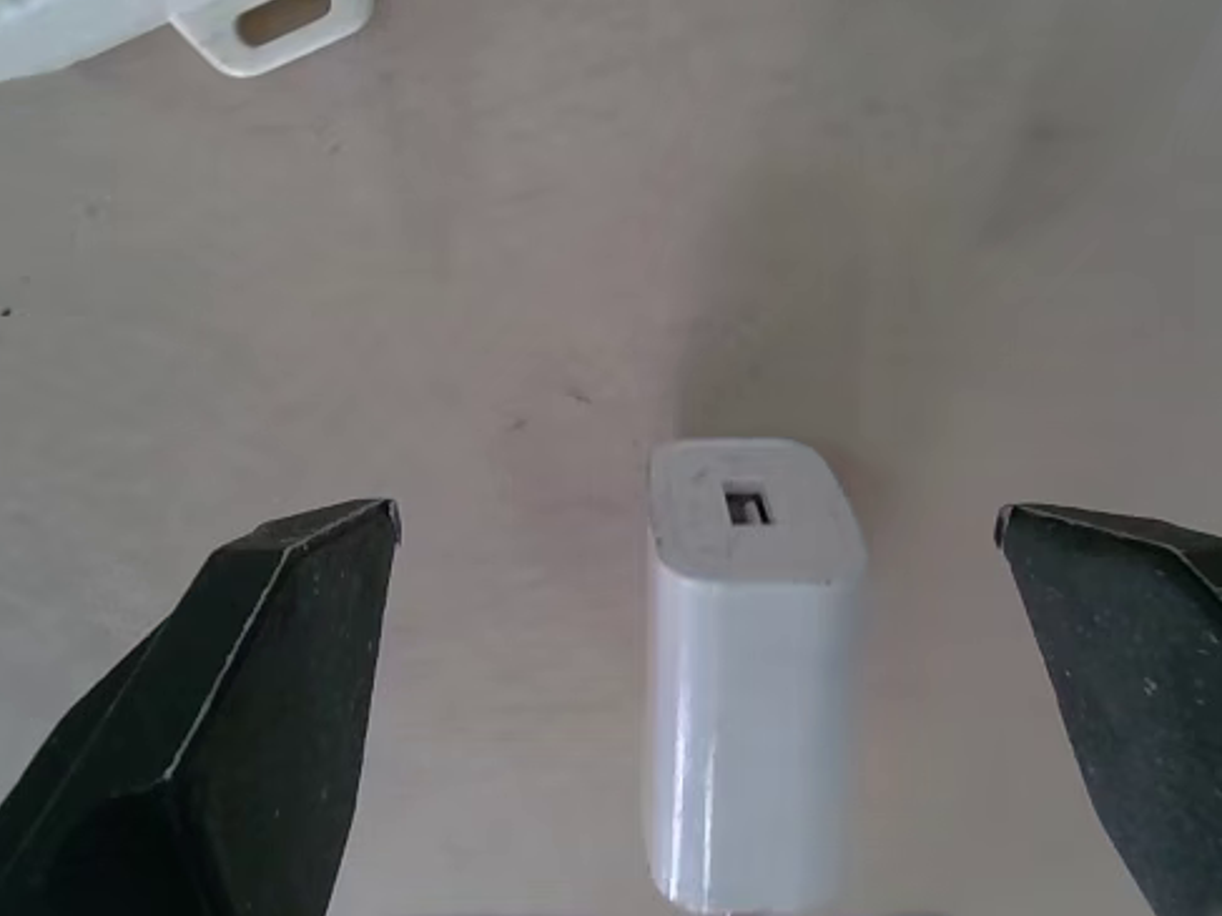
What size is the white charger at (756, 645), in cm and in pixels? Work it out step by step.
Physical size: about 5.6 cm
Edges: (754, 914), (758, 440)
Size in pixels = sqrt((758 - 754)^2 + (914 - 440)^2) = 474 px
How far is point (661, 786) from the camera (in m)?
0.115
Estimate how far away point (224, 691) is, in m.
0.063
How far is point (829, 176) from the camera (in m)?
0.115
